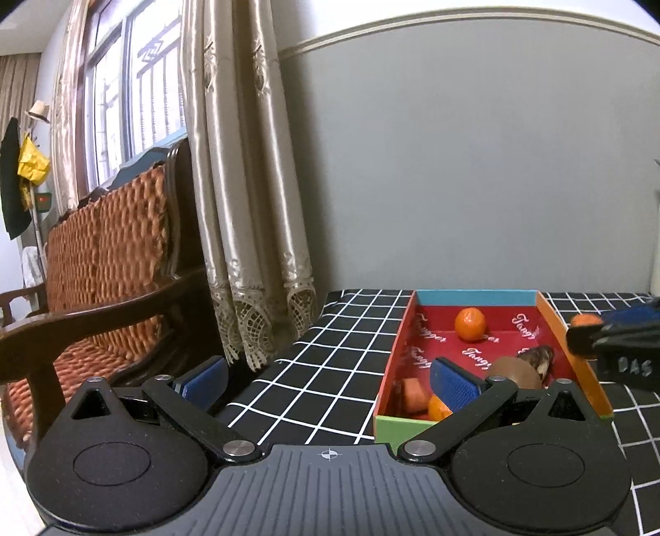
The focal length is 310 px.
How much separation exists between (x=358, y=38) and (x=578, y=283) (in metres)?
0.64

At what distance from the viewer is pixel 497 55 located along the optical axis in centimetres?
38.0

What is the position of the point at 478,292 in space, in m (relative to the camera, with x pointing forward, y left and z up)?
(0.352, -0.185, -0.011)

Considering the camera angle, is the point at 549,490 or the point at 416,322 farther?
the point at 416,322

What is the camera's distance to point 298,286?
624mm

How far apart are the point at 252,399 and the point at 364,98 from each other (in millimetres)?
553

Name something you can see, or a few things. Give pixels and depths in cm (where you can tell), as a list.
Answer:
- box (553,326): 26.5 cm
- white grid (330,342): 40.2 cm
- orange woven cushion (102,264): 80.7 cm
- tangerine (470,324): 33.3 cm
- brown kiwi (514,371)

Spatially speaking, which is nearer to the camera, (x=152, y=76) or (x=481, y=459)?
(x=481, y=459)

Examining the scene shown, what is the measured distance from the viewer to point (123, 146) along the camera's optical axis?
1.04 m

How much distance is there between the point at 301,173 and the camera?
0.63m

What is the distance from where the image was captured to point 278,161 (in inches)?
21.92

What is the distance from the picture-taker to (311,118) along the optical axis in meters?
0.58

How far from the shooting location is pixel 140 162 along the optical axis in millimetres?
749

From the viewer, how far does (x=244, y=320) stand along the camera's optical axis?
0.58 m

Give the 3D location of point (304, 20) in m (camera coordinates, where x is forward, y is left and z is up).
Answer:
(0.513, 0.058, 0.605)

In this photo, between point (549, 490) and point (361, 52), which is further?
point (361, 52)

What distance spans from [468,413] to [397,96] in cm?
58.0

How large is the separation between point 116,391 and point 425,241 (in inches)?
21.86
